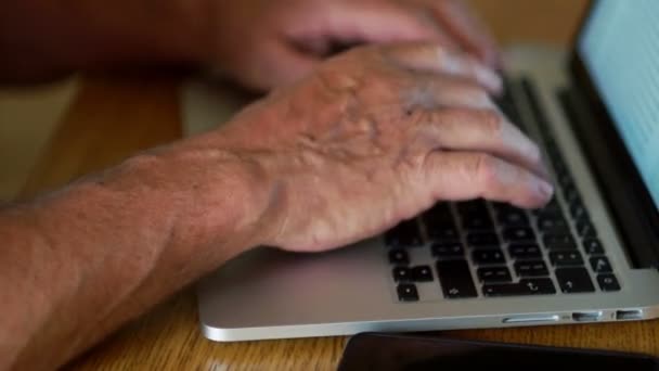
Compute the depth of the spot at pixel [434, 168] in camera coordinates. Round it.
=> 74 centimeters from the camera.
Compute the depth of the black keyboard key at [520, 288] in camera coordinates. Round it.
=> 71 centimeters from the camera.
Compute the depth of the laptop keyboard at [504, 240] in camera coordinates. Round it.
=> 76 centimeters from the camera.
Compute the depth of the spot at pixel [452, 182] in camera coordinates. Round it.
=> 74 centimeters from the camera.
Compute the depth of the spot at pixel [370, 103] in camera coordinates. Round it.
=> 78 centimeters from the camera.
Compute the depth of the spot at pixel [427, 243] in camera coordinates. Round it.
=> 75 centimeters from the camera.
